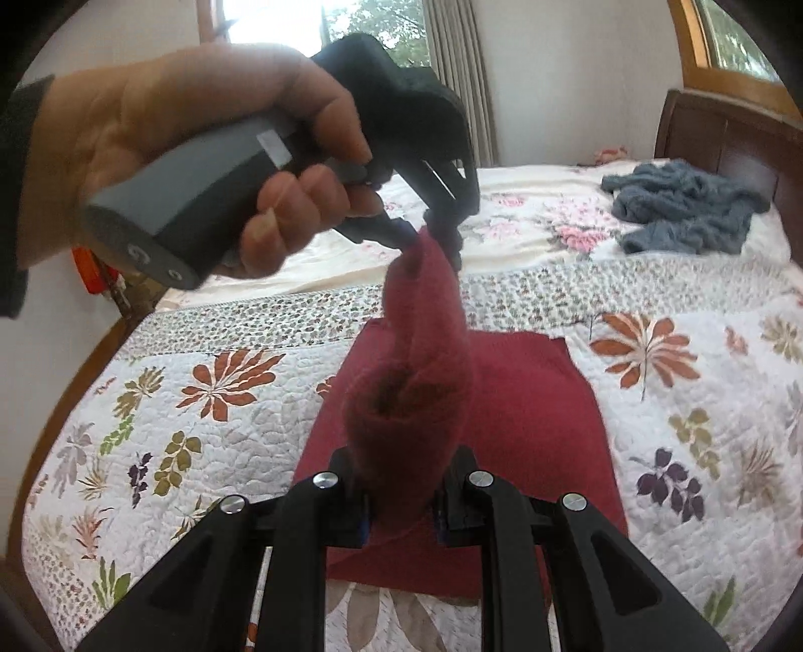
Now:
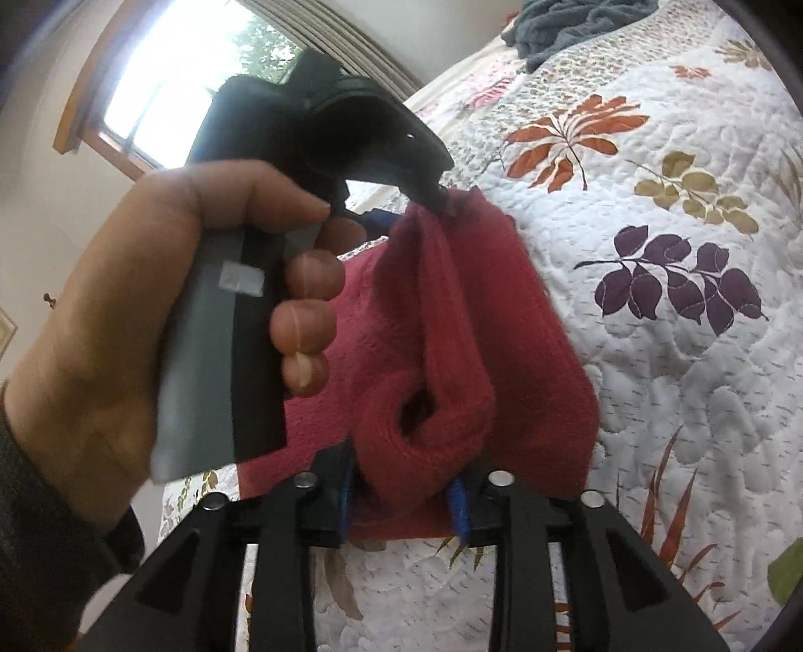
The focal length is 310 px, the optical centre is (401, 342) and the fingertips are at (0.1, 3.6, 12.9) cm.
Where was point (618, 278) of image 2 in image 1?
[650, 478]
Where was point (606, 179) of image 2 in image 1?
[655, 400]
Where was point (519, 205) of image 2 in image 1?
[597, 381]
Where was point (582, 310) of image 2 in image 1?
[628, 486]
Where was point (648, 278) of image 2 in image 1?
[663, 484]
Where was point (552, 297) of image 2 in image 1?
[613, 469]
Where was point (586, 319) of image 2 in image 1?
[629, 492]
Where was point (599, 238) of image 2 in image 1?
[647, 447]
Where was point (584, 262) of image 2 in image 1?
[635, 458]
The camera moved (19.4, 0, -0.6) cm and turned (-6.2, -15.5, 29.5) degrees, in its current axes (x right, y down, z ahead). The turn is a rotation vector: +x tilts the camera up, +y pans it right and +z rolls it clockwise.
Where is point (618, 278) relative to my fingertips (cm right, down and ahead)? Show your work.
In image 1: (650, 478)
Lens distortion: too large to triangulate
Depth ≈ 14.4 cm
Right of the camera ≈ 12.5 cm
Down from the camera ≈ -3.7 cm
From the fingertips = (right, down, depth) − fingertips = (12.5, -3.7, 14.4) − (0.1, 3.6, 12.9) = (12.4, -7.3, 1.5) cm
Would the fingertips close on that exact spot? no
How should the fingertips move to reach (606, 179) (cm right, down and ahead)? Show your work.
In image 1: (655, 400)
Lens distortion: too large to triangulate
Depth ≈ 17.9 cm
Right of the camera ≈ 16.1 cm
Down from the camera ≈ -12.9 cm
From the fingertips = (right, down, depth) − fingertips = (16.1, -12.9, 17.9) − (0.1, 3.6, 12.9) = (16.0, -16.5, 5.0) cm
Would the fingertips close on that exact spot? no
